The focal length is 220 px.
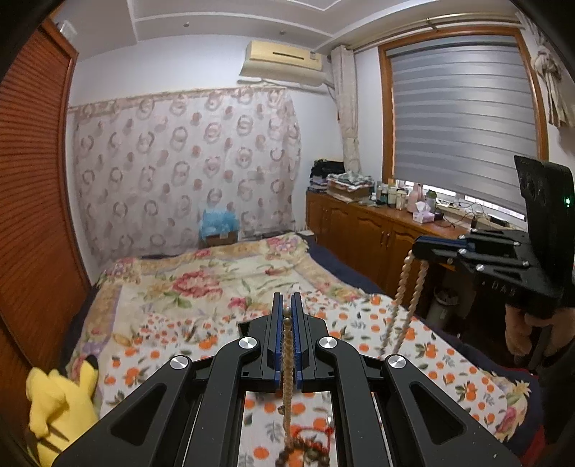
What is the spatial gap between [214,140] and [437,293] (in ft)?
7.580

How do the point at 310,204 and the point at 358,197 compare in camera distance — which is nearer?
the point at 358,197

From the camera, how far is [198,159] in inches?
71.57

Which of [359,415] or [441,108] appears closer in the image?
[359,415]

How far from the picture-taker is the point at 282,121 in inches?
78.85

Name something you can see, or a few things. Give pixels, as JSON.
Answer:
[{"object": "beaded necklace", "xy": [288, 354]}]

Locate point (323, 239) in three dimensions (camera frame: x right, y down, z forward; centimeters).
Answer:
(38.4, -5.4, 229.6)

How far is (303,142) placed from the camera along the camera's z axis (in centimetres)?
219.4

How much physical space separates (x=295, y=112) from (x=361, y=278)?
1.837m

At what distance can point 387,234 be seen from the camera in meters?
1.510

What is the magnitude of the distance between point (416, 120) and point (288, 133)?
50.18 inches

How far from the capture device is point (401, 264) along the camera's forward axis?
1.420 m

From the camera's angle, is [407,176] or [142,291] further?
[407,176]

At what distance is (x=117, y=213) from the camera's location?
1.595 meters

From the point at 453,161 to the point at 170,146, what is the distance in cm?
238.4

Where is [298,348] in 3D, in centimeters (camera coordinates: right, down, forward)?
(0.4, 4.0, 7.9)

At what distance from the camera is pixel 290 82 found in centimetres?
188.8

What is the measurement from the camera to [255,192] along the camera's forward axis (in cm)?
216.0
